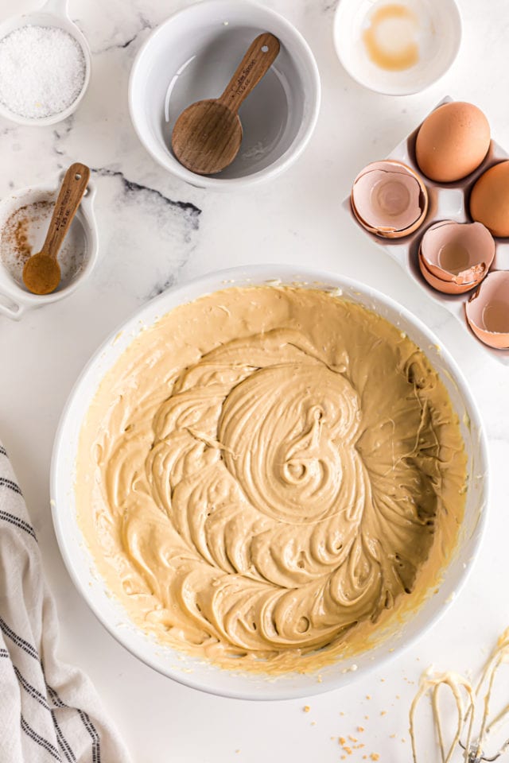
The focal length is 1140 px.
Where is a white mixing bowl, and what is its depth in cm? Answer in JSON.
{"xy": [200, 668], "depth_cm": 63.9}
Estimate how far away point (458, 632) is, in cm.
69.3
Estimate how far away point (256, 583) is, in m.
0.66
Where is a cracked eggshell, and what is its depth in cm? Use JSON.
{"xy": [389, 199], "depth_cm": 66.9}
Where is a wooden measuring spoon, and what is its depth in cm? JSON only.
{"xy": [219, 114], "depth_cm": 66.1}
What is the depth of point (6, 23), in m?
0.66
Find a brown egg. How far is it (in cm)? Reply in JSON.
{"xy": [452, 141], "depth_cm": 63.9}
